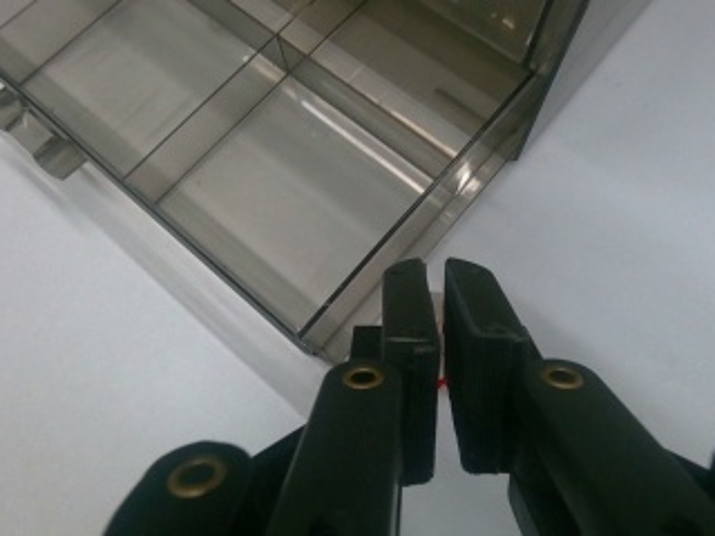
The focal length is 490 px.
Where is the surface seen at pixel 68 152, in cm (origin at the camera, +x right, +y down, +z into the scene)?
(-8.6, -3.4, 14.8)

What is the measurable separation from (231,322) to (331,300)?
30 millimetres

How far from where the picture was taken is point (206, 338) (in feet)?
0.48

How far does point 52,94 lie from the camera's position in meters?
0.17

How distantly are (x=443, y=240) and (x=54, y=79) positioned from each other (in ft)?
0.49

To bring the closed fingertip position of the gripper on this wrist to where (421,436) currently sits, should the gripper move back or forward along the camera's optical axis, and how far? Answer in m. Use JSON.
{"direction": "back", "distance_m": 0.042}

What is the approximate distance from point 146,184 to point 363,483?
0.464ft

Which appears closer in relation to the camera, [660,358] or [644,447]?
[644,447]

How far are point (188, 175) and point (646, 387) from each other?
0.15 m

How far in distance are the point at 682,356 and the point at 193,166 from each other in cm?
16.2

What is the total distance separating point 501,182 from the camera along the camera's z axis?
0.15m

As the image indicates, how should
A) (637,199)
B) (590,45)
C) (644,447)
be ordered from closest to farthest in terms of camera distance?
(644,447) < (590,45) < (637,199)

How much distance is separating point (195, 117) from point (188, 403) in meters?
0.10

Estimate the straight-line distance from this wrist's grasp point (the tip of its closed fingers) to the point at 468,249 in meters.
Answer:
0.04

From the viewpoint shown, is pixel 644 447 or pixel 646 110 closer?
pixel 644 447

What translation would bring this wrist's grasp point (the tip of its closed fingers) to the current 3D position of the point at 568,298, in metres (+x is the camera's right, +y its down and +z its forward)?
(0.049, 0.003, 0.031)

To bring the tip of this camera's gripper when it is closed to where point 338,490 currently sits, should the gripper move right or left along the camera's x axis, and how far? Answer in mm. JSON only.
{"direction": "left", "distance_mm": 16}

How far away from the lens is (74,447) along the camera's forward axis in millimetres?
137

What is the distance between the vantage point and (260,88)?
0.17m

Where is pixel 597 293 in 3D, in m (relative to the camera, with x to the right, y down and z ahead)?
(0.073, 0.008, 0.143)

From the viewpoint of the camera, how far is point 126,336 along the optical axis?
0.15 m

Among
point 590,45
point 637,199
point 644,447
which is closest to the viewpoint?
point 644,447

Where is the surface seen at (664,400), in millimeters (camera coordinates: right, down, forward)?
(87, 38, 133)

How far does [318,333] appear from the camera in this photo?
0.14 meters

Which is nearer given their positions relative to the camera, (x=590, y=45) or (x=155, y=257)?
(x=590, y=45)

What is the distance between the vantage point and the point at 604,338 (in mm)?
139

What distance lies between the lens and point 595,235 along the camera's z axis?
14.8 cm
